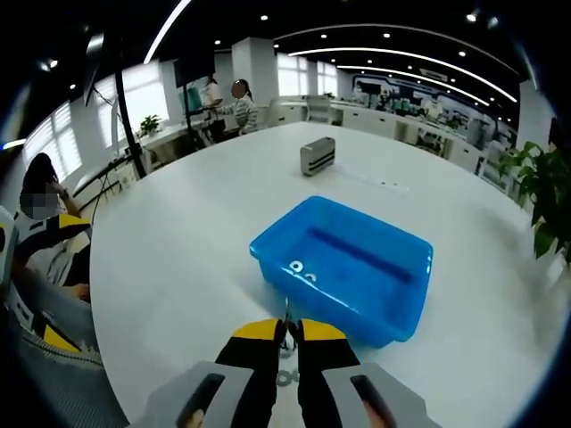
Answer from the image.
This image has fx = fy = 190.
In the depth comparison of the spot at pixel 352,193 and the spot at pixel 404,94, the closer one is the spot at pixel 352,193.
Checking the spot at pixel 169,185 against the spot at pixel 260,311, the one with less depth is the spot at pixel 260,311.
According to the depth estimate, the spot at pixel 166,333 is 15.2 cm from the camera.
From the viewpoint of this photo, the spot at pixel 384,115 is 187.5 cm away.
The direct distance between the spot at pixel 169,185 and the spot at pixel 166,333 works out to 40.8 cm.
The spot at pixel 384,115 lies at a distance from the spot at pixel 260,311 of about 261.2 cm.
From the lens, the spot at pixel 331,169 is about 43.4 cm away.
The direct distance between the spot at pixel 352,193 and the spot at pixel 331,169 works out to 11.8 cm.
